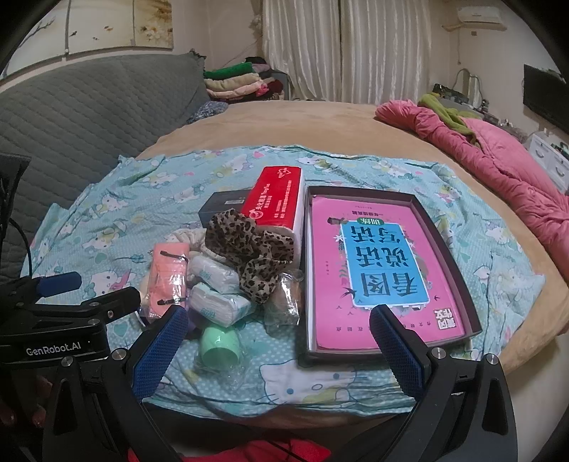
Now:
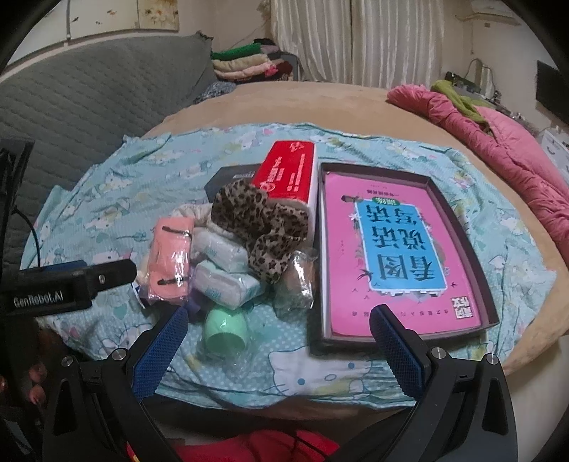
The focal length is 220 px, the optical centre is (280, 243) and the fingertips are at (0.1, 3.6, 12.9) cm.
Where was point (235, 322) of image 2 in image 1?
[228, 338]
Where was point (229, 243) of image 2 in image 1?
[222, 267]
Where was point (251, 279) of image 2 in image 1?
[242, 299]
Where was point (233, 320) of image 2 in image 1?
[226, 336]
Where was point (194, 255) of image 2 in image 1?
[190, 277]
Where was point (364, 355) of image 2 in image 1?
[348, 367]
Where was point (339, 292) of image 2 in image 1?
[324, 309]
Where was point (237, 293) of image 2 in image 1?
[229, 312]
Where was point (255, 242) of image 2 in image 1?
[245, 266]
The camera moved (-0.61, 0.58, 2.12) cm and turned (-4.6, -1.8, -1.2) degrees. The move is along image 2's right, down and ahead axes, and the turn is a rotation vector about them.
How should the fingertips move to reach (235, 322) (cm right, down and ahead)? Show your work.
Same point in image 1: (228, 338)
Lens distortion: small
Without the rotation = (228, 338) rotated by (4.6, 1.8, 1.2) degrees = (235, 316)
Shift in y = 316 − 322 = -6 px, too small to triangulate
Estimated depth ≈ 18.3 cm
Right of the camera ≈ -4.0 cm
Down from the camera ≈ 7.0 cm
Offset = (right, down, depth) − fingertips = (-4.0, 7.0, 18.3) − (0.1, 3.6, 12.9) = (-4.1, 3.4, 5.4) cm
If I closed now, would that point be between the fingertips? no
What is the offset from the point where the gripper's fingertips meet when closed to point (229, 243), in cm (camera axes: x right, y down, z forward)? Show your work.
Same point in image 1: (222, 267)
Lens distortion: small
Without the rotation = (222, 267) rotated by (4.6, 1.8, 1.2) degrees = (229, 248)
Shift in y = 248 − 243 = 5 px, too small to triangulate
Estimated depth ≈ 20.7 cm
Right of the camera = (x − centre x) × depth ÷ focal length = (229 − 280) × 20.7 ÷ 220 = -4.8 cm
Down from the camera = (y − centre y) × depth ÷ focal length = (243 − 243) × 20.7 ÷ 220 = 0.0 cm
Offset = (right, down, depth) − fingertips = (-4.8, 0.0, 20.7) − (0.1, 3.6, 12.9) = (-4.9, -3.6, 7.8) cm
If I closed now, would that point be between the fingertips? no
